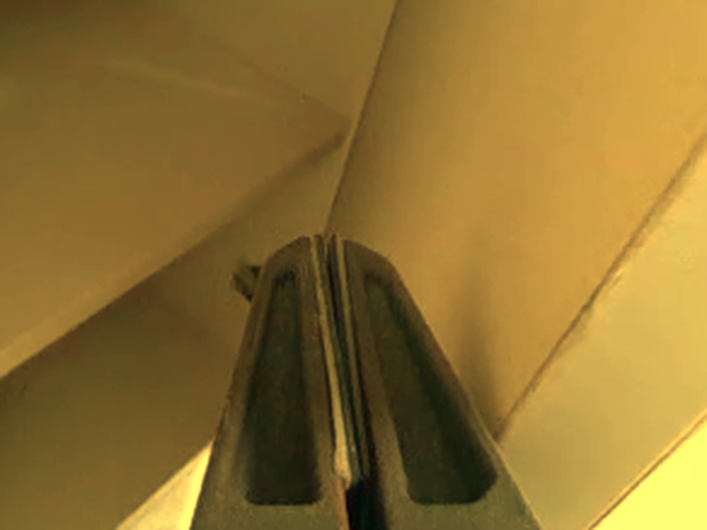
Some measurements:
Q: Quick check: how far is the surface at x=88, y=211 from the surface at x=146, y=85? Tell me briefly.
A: 12.1 cm or so.
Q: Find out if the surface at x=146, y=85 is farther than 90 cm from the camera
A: no
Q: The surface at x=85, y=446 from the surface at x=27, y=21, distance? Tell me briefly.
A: Roughly 32.4 cm in a straight line.
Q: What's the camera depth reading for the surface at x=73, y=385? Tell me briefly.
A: Approximately 63.6 cm.
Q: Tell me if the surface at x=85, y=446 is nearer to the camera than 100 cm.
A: yes
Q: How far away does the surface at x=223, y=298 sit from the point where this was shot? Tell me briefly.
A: Around 65.3 cm.
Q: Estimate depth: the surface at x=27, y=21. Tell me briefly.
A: Somewhere near 50.7 cm.
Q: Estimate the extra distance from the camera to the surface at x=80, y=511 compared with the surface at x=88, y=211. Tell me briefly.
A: It's 17.9 cm farther away.
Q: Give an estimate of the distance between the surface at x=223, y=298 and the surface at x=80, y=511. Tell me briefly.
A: About 20.4 cm.
